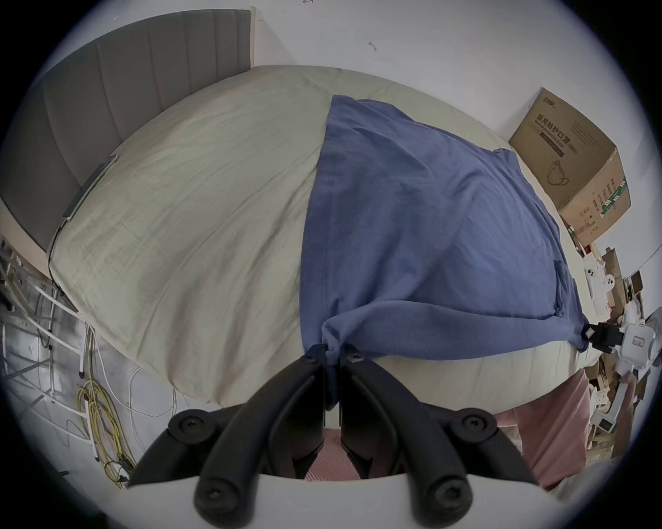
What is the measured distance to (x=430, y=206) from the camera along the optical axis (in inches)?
7.69

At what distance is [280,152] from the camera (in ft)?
0.689

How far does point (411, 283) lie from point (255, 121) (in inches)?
12.82

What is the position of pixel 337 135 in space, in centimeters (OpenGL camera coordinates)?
(0.8, 18.1, -23.5)

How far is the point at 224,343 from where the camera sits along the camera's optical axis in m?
0.117

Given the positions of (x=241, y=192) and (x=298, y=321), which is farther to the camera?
(x=241, y=192)

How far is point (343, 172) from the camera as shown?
197 millimetres

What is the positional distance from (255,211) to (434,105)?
0.798 metres

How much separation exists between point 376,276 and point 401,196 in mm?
101

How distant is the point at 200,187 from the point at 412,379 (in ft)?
0.888

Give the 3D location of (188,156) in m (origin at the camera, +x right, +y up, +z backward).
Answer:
(-0.197, 0.151, -0.196)

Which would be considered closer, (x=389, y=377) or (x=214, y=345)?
(x=389, y=377)

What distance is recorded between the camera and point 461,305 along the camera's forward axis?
0.496ft

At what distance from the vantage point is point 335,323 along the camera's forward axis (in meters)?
0.122

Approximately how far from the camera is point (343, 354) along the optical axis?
9.0cm

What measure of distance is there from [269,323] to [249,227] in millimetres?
82

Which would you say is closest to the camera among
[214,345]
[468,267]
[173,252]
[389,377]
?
[389,377]

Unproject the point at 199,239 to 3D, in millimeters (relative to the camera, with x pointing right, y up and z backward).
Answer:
(-114, 22, -144)

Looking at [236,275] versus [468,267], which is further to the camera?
[468,267]

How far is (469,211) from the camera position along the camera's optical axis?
0.680 feet

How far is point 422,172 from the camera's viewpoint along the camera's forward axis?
22.1 cm

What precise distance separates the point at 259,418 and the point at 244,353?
0.080m

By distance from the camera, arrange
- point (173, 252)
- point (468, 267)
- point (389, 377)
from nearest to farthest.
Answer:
1. point (389, 377)
2. point (173, 252)
3. point (468, 267)
